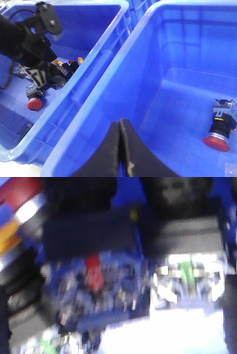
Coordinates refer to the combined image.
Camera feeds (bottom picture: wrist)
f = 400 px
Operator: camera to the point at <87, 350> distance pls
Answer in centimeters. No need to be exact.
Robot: 19 cm
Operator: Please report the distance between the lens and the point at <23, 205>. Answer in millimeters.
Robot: 171 mm
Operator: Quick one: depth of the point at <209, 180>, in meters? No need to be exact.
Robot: 0.15 m
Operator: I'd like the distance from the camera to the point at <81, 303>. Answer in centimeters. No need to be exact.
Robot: 14 cm
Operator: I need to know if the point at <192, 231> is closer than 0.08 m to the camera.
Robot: no
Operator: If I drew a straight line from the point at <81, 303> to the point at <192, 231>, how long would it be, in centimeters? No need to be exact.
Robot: 5 cm
